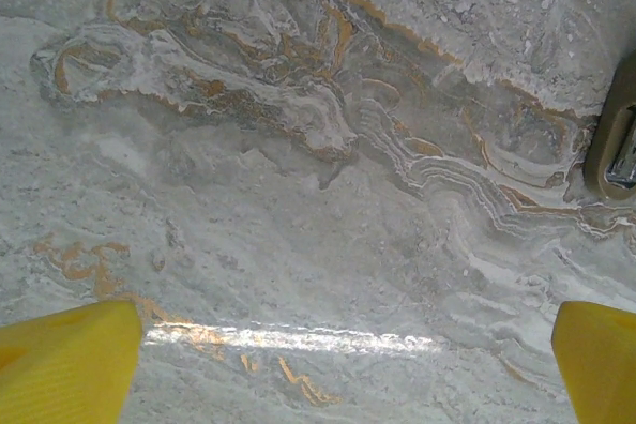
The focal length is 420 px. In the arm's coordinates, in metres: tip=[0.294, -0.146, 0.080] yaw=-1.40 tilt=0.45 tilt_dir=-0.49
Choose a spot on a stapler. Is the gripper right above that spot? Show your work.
Stapler: pixel (633, 139)
Going straight down, the gripper lands at: (296, 245)
Gap right in the image ~ 0.138 m
Gap up in the image ~ 0.038 m
Image right, in the arm's axes = (cos(yaw), sin(yaw)) = (cos(-1.40), sin(-1.40)) = (0.170, -0.985)
Image up, in the arm's axes = (-sin(yaw), cos(yaw)) = (0.985, 0.170)
Move = gap right * image right + gap up * image up = 0.138 * (0.170, -0.985) + 0.038 * (0.985, 0.170) = (0.061, -0.129) m
New position = tip + move = (0.294, -0.146) + (0.061, -0.129) = (0.355, -0.275) m
Length of the move = sqrt(0.061**2 + (-0.129)**2) = 0.143 m
Lined up (within 0.02 m)? 0.143 >= 0.02, so no
